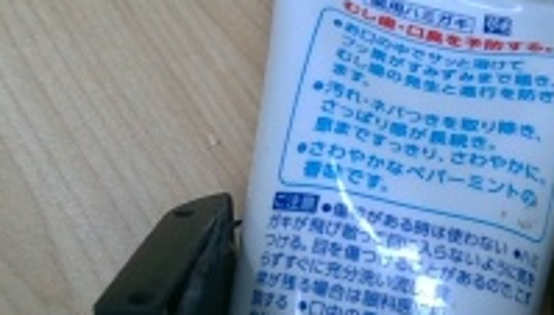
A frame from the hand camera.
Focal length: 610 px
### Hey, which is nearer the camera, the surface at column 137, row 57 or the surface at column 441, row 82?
the surface at column 441, row 82

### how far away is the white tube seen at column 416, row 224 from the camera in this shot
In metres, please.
about 0.082 metres

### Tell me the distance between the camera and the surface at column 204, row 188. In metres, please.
about 0.112 metres

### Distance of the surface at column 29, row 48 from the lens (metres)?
about 0.120 metres

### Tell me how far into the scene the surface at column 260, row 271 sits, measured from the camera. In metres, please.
about 0.085 metres

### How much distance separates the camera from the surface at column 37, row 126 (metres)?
about 0.118 metres

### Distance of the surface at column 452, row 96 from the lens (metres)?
about 0.093 metres

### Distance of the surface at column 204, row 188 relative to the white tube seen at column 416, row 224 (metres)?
about 0.045 metres

